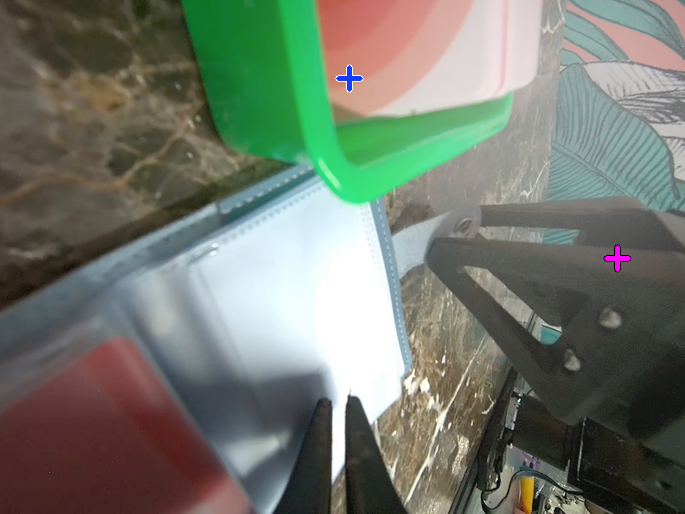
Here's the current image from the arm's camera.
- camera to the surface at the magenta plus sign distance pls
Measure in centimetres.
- Close to 8.5 cm.
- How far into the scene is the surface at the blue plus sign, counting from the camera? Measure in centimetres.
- Around 5.4 cm.
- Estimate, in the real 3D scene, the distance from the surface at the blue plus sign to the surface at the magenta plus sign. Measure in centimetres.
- About 9.0 cm apart.
